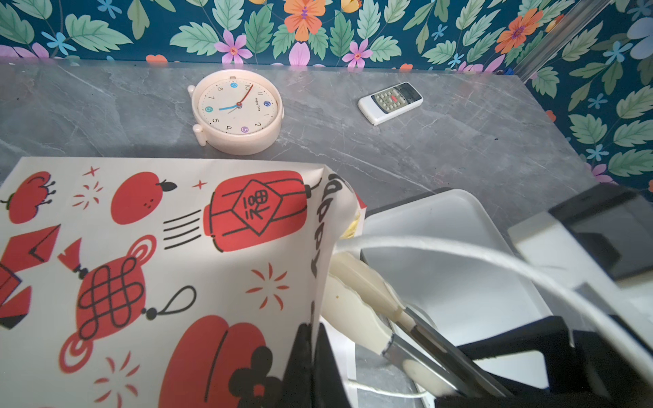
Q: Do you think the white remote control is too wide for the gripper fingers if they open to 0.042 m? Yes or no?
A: yes
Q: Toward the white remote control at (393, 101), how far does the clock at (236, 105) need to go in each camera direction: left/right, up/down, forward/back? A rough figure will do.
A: right 0.26 m, up 0.04 m, forward 0.09 m
